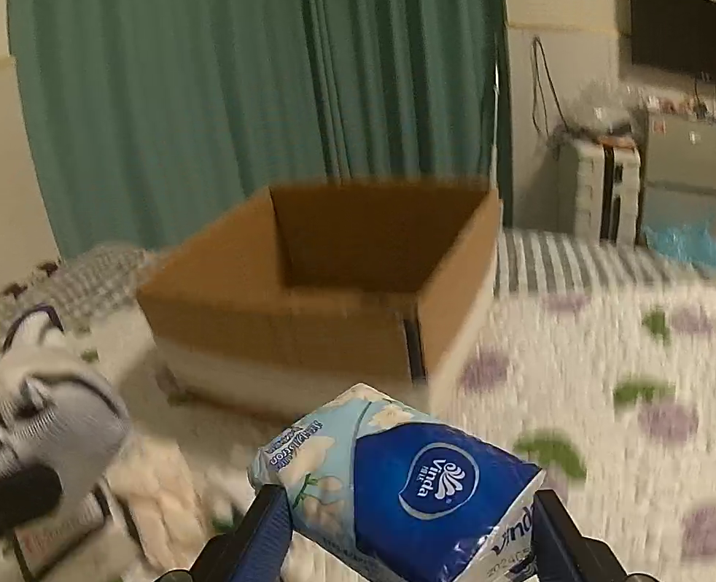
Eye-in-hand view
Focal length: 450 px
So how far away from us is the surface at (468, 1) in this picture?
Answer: Depth: 5.6 ft.
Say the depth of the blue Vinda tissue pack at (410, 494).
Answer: 0.3 ft, roughly.
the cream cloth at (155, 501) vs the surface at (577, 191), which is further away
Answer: The surface at (577, 191), it's more distant.
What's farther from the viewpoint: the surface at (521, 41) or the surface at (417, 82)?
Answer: That's the surface at (417, 82).
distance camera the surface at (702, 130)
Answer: I'd estimate 4.1 ft.
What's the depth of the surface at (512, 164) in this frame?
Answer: Approximately 6.4 ft.
